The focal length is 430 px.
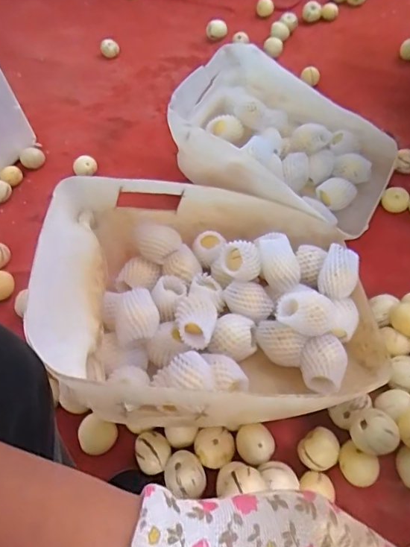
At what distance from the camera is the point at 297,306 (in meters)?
0.566

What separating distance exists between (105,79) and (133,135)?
9.42 inches

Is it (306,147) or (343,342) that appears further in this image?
(306,147)

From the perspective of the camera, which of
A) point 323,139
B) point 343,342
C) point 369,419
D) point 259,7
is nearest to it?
point 369,419

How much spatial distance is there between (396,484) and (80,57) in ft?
4.027

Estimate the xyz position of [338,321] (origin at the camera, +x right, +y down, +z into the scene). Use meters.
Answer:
(0.188, 0.065, 0.609)

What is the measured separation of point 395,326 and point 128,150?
71.2 cm

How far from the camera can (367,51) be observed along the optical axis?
107.4 centimetres

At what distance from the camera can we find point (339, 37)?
1.114 m

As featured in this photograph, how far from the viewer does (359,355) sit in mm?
613

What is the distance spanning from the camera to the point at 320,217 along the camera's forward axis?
731 millimetres

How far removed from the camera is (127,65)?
1.156m

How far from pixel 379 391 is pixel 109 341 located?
0.393 meters

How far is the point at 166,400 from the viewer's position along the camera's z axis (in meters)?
0.484

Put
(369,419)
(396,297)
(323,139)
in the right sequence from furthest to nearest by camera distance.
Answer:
(323,139) > (396,297) > (369,419)

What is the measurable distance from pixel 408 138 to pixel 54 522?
970 mm

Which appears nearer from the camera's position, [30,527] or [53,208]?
[30,527]

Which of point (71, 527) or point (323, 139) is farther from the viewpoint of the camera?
point (323, 139)

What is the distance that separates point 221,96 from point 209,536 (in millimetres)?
806

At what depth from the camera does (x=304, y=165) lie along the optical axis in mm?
818

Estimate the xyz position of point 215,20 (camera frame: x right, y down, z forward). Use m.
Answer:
(0.030, -0.730, 1.156)

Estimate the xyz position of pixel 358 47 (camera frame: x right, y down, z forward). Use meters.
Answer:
(0.421, -0.617, 1.086)

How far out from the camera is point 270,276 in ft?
2.115
